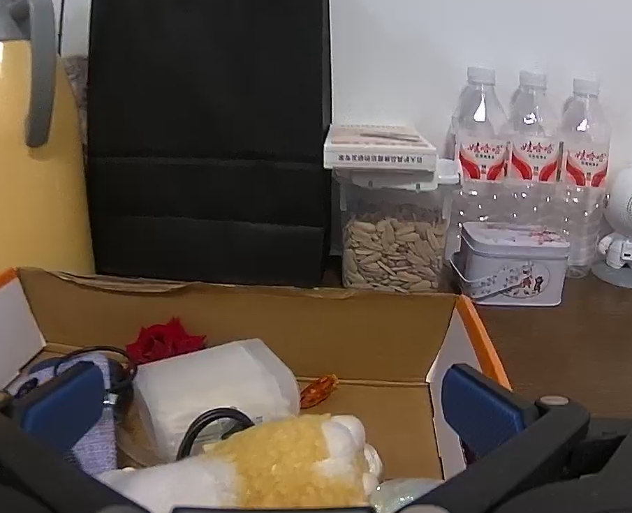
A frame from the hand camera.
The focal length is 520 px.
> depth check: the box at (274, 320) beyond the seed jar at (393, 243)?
Nope
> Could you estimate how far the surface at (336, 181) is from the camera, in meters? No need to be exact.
0.50 m, roughly.
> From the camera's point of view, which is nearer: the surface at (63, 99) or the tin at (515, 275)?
Looks like the surface at (63, 99).
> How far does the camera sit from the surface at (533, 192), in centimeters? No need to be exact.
I'd say 53 cm.
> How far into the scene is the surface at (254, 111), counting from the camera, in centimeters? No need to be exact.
The camera is 47 cm from the surface at (254, 111).
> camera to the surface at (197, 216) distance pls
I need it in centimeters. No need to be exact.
It's roughly 51 cm from the lens.
